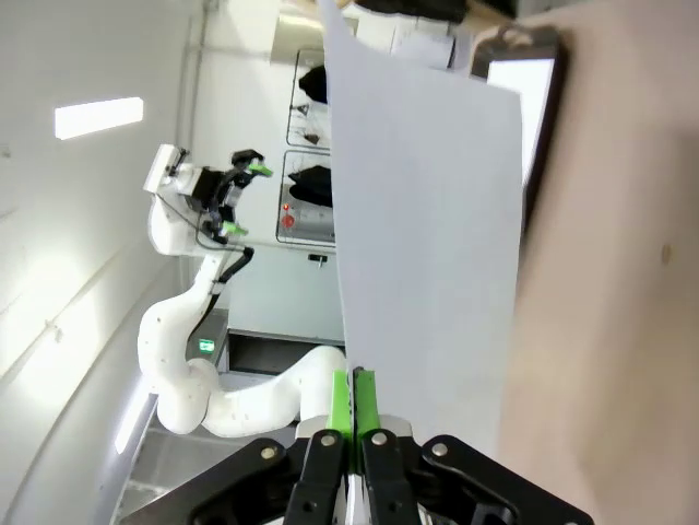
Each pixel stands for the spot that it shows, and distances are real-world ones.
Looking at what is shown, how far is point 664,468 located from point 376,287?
0.275 meters

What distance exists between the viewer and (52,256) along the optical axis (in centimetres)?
195.1

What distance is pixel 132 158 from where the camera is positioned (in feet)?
9.356

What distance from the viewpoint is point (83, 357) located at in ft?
7.643

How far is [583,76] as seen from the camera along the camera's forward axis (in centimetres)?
34.6

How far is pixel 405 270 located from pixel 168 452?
407.7 cm

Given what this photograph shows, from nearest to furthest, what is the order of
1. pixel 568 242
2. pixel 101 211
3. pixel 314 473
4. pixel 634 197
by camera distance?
pixel 314 473 < pixel 634 197 < pixel 568 242 < pixel 101 211

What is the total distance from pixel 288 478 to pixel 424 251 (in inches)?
3.94

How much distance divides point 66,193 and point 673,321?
2.806m

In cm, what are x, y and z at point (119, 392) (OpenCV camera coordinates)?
(-199.0, 99.5, 286.8)

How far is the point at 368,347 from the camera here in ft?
0.504

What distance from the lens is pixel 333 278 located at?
481.6 cm

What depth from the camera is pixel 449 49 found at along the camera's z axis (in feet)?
11.308

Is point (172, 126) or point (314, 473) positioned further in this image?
point (172, 126)

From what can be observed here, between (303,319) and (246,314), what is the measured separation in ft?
2.454

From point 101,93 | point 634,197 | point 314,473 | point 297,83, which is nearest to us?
point 314,473

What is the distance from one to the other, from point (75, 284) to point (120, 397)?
118.9 cm

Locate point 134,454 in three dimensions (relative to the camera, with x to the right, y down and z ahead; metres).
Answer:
(-2.022, 1.661, 3.018)

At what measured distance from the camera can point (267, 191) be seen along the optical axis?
4.363 metres

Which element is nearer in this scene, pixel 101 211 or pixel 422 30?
pixel 101 211

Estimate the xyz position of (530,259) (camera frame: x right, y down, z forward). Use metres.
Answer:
(0.223, -0.020, 0.460)

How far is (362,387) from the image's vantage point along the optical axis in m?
0.130

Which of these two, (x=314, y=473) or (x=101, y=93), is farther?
(x=101, y=93)
